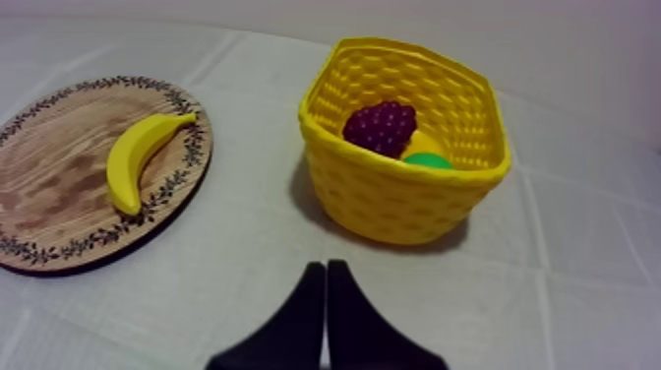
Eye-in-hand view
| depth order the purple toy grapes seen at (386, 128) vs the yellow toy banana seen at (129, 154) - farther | the purple toy grapes |
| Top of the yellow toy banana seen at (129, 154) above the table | 36 millimetres |
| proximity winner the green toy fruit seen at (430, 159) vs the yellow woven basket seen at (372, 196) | the yellow woven basket |
